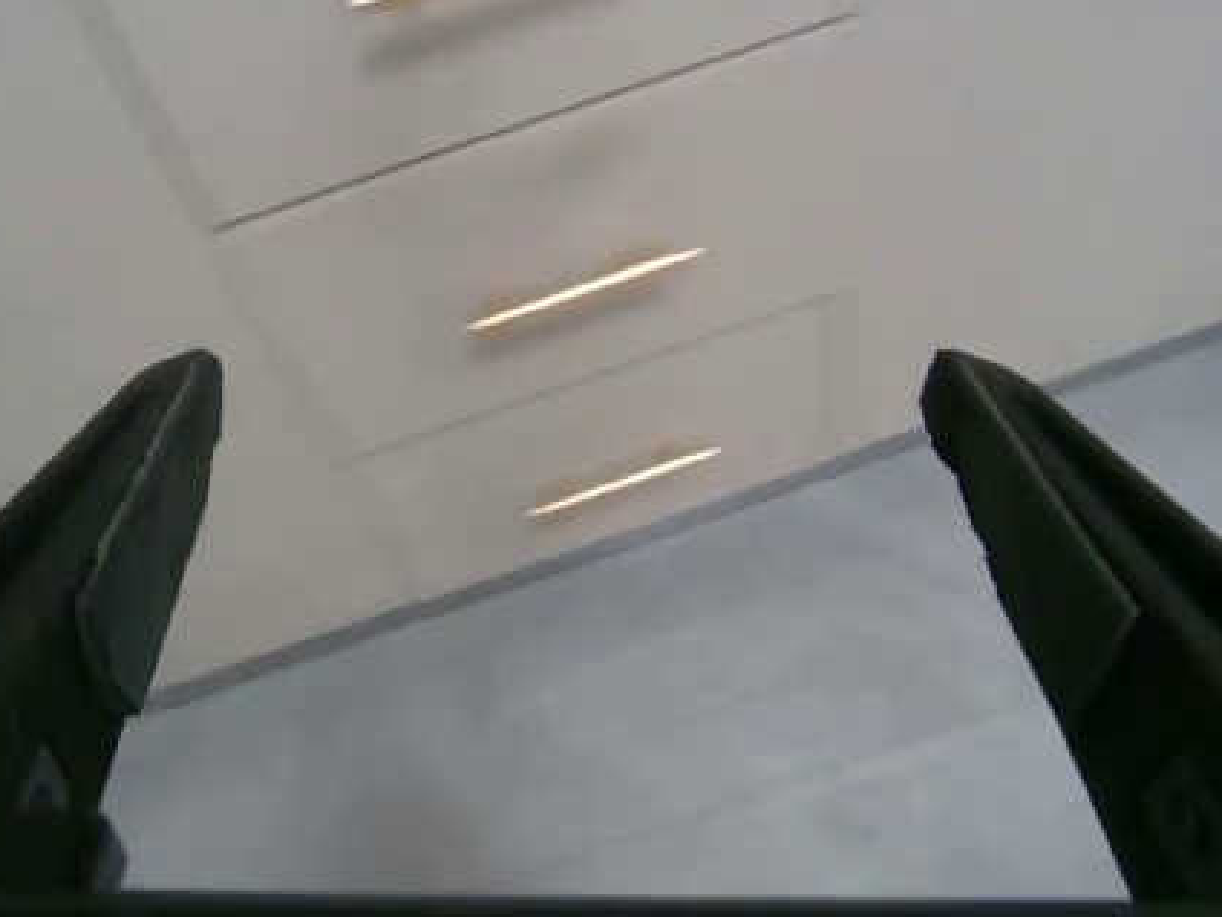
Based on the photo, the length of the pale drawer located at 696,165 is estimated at 40.9 cm.
